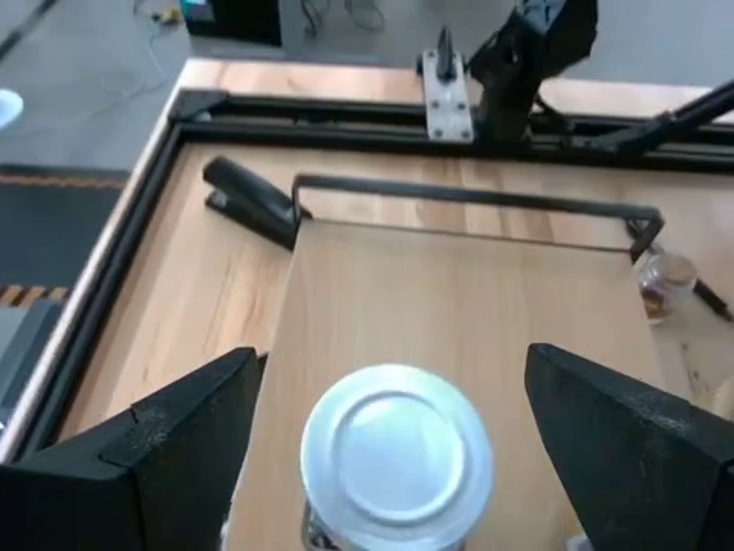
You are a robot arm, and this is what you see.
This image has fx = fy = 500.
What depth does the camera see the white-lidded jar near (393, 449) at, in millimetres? ~112 mm
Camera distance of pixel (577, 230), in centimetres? ~50.8 cm
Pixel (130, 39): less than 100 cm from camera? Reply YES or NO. NO
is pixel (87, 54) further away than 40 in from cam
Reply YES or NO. YES
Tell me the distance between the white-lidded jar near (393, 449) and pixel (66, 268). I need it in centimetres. ~162.2 cm
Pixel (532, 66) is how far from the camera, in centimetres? ~48.0 cm
